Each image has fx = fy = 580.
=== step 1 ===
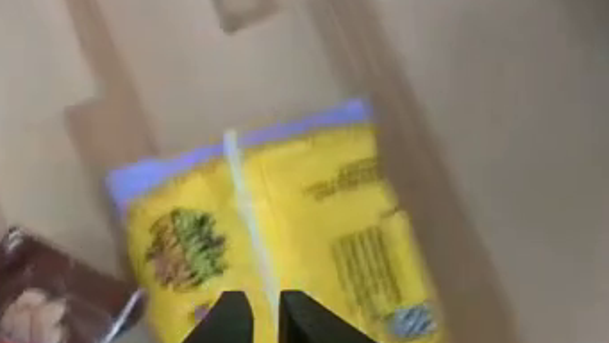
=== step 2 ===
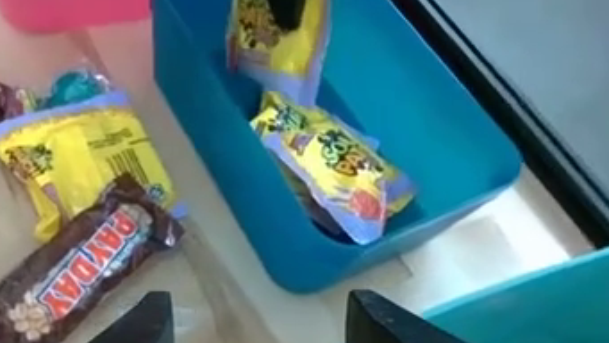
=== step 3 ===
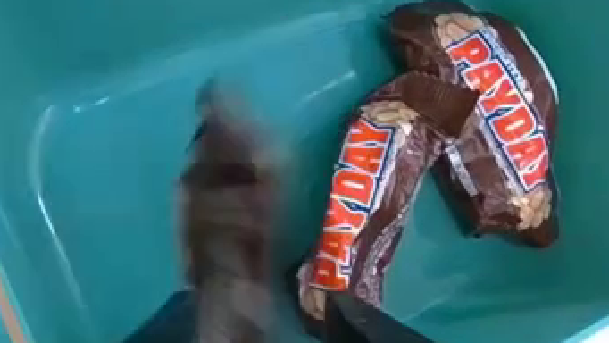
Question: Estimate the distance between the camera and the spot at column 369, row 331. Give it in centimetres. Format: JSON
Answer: {"value_cm": 8.9}

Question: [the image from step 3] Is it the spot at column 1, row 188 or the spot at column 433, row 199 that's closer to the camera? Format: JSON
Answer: {"value": "spot at column 1, row 188"}

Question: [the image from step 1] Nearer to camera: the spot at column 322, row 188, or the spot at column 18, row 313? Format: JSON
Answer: {"value": "spot at column 18, row 313"}

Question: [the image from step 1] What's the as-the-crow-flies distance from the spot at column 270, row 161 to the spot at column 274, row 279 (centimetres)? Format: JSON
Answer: {"value_cm": 3.3}

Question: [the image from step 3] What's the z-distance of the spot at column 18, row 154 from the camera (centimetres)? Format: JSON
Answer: {"value_cm": 16.2}

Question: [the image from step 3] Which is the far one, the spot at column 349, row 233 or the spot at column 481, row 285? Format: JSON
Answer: {"value": "spot at column 481, row 285"}

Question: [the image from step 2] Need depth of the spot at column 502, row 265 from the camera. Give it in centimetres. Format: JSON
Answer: {"value_cm": 34.7}

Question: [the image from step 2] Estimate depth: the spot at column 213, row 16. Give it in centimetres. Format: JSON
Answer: {"value_cm": 34.9}

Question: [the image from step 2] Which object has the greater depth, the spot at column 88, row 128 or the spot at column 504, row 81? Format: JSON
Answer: {"value": "spot at column 504, row 81"}

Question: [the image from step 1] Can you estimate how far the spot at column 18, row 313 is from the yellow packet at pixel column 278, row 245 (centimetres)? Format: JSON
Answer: {"value_cm": 7.1}

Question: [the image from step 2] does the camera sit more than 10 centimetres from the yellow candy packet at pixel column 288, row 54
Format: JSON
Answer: {"value": true}

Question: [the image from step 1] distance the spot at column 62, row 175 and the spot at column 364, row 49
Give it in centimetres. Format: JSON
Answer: {"value_cm": 10.0}

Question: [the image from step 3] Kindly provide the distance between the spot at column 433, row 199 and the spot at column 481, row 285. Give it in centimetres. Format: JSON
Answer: {"value_cm": 3.5}

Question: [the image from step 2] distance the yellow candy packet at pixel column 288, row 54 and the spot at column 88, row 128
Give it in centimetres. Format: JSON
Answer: {"value_cm": 11.0}

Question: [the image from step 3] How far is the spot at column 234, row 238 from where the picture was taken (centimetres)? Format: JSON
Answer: {"value_cm": 12.9}

